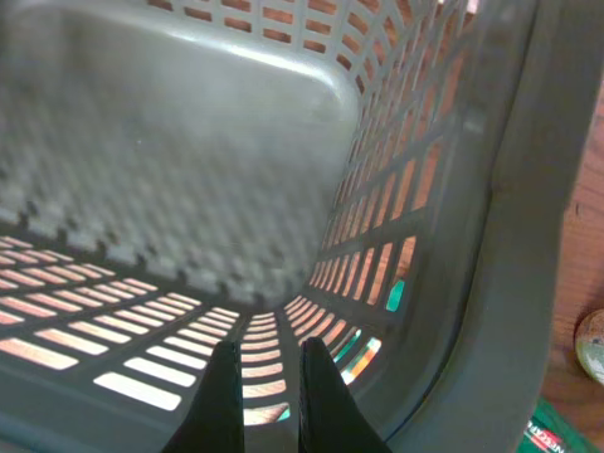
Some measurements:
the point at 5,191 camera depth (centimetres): 32.7
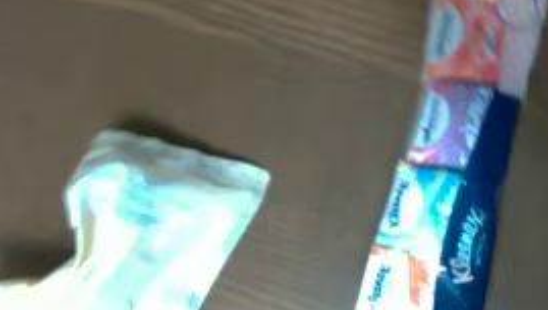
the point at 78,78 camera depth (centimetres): 52.1
